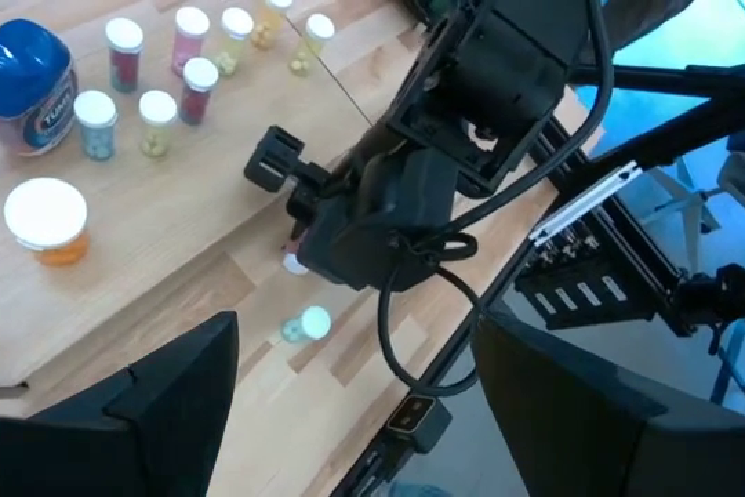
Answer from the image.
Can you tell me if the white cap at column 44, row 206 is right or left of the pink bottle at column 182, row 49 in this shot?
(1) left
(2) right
1

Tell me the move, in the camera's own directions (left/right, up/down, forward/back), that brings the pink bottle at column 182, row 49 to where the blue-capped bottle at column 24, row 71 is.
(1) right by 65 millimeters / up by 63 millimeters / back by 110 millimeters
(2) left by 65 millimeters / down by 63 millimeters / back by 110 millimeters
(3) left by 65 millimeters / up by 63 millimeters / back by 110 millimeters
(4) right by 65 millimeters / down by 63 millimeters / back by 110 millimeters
2

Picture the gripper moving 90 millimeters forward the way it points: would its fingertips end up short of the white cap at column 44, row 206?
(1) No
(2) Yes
2

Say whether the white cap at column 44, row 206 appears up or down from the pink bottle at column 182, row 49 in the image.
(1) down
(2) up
1

